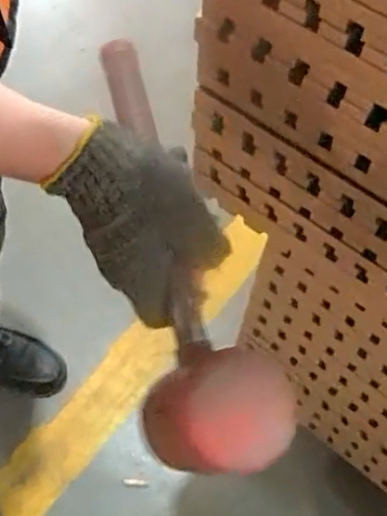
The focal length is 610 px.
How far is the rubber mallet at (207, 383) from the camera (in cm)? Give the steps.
Edge pixels: (131, 42), (179, 471)
Real size ≈ 27.2 cm
Apparent size = √((179 - 131)² + (471 - 42)²) = 432 px
Depth = focal length × real size / apparent size = 610 × 27.2 / 432 = 38.4 cm
